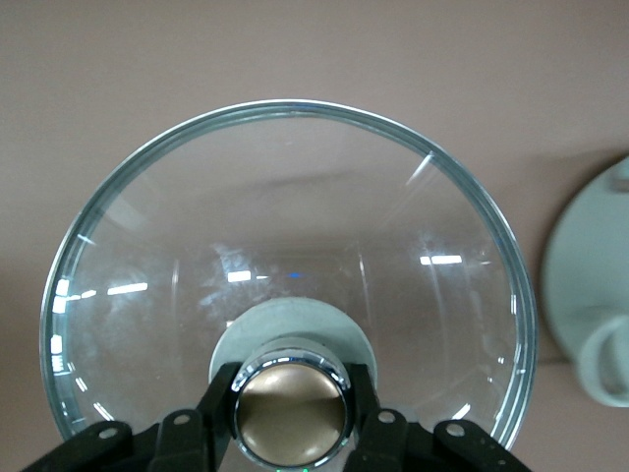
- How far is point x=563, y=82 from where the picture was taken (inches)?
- 14.3 in or so.
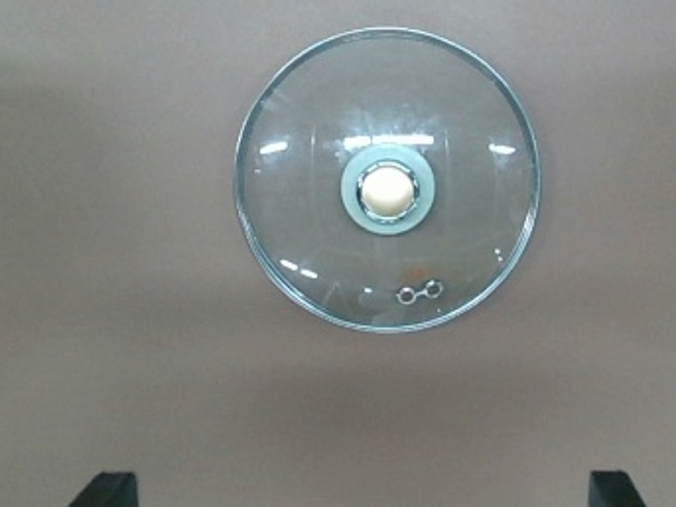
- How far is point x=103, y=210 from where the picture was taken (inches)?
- 24.5 in or so.
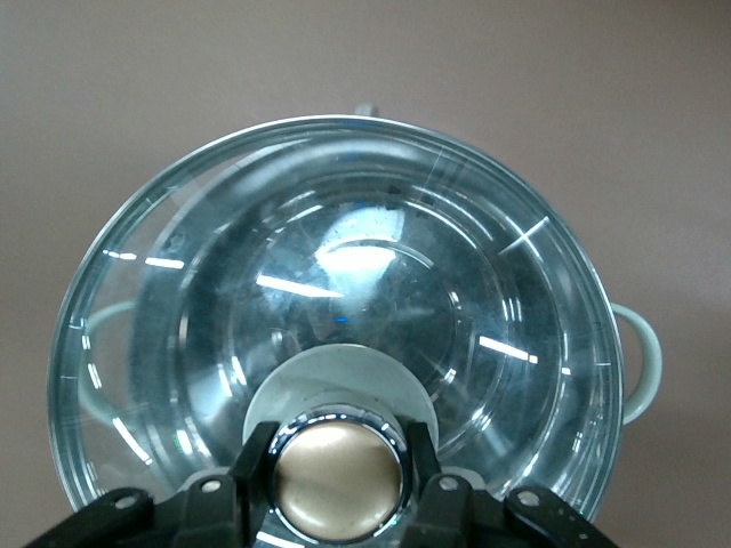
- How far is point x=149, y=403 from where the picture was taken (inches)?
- 8.3 in or so.
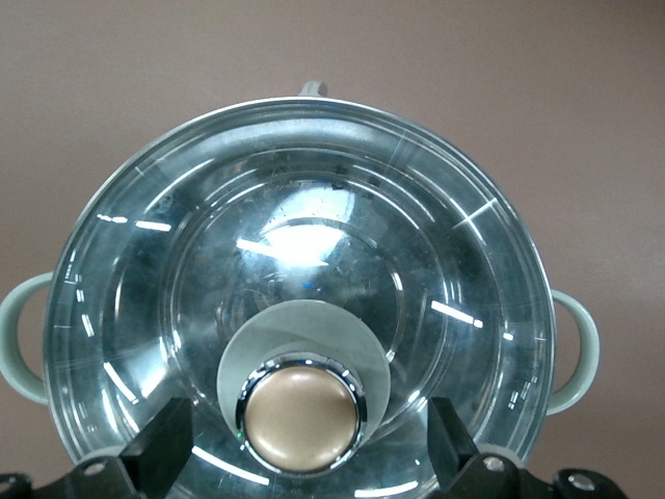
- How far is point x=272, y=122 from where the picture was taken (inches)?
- 7.2 in or so.
